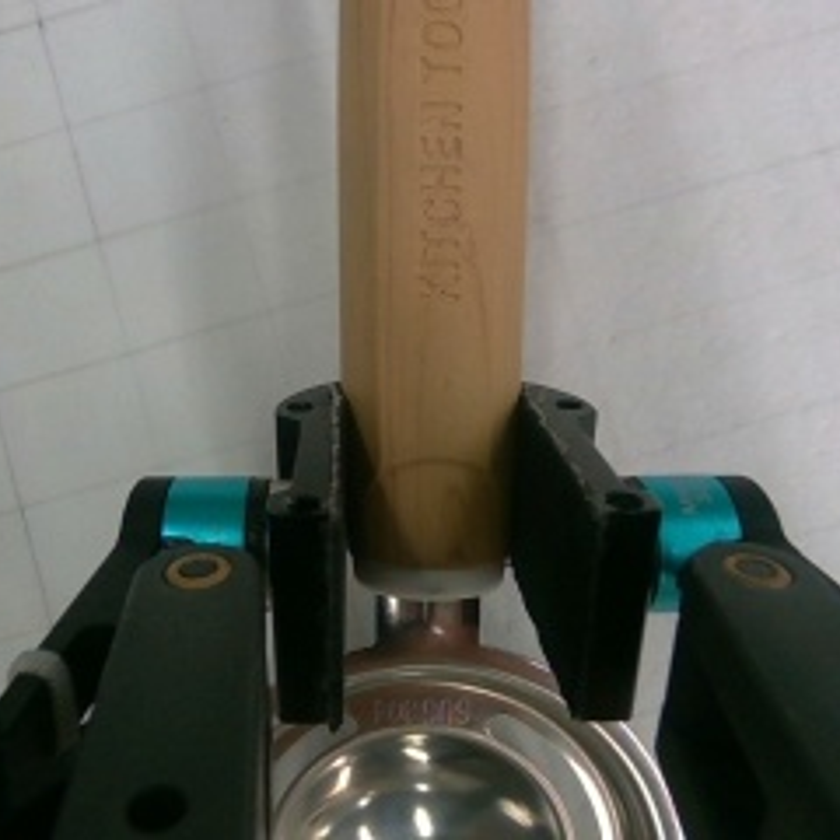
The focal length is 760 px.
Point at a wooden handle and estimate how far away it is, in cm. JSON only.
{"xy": [435, 54], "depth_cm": 8.6}
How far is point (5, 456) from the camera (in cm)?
12.4
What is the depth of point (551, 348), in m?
0.123
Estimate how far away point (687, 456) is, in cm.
12.1
